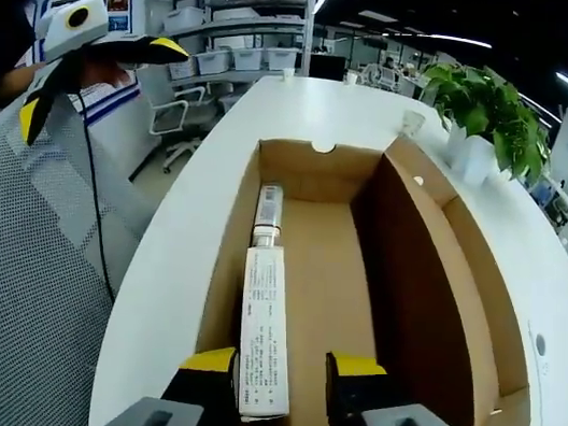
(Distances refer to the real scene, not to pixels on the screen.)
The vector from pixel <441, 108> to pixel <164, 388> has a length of 784 millimeters.
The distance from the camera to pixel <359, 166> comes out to 268 millimeters.
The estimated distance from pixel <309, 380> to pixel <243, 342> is 80 millimeters.
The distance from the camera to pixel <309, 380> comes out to 144 millimeters.
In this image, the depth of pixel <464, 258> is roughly 231 millimeters.
